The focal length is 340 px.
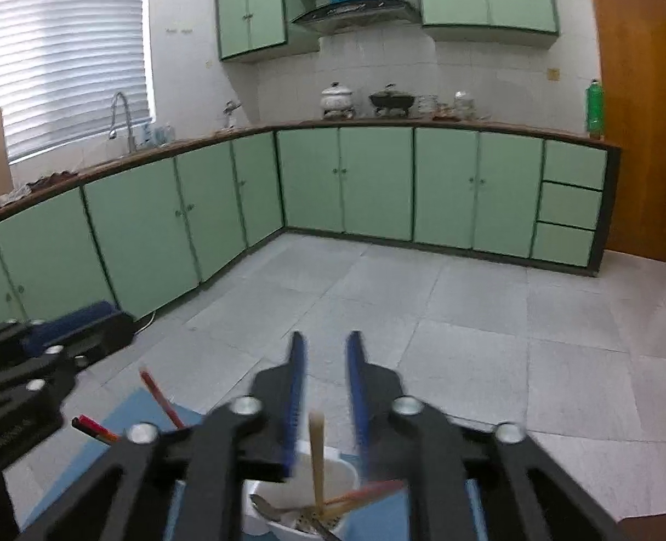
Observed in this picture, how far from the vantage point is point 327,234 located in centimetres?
226.7

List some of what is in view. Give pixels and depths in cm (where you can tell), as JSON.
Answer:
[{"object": "wooden chopstick", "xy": [317, 455]}, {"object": "tiled floor", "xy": [488, 330], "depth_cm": 129.5}, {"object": "holder", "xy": [302, 531], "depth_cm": 18.6}]

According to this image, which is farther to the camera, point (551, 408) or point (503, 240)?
point (503, 240)

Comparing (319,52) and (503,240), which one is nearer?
(503,240)

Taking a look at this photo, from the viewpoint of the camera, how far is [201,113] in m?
2.09

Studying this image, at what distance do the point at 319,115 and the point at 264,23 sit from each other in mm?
857

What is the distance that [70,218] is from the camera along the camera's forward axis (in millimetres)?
1014

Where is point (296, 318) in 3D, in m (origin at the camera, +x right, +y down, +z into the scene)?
(-0.160, 0.214, 1.481)

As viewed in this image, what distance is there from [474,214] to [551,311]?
2.270 ft

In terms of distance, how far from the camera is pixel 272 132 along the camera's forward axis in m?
2.07

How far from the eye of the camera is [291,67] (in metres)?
2.32

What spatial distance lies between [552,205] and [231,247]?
5.964ft

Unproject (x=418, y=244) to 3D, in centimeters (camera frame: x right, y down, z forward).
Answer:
(51.9, -15.5, 199.9)

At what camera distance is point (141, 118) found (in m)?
1.68

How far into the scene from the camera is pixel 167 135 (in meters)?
1.82

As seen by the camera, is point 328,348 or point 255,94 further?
point 255,94

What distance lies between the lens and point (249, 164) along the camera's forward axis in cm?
192.3

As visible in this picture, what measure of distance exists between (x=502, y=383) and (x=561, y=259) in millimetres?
1012
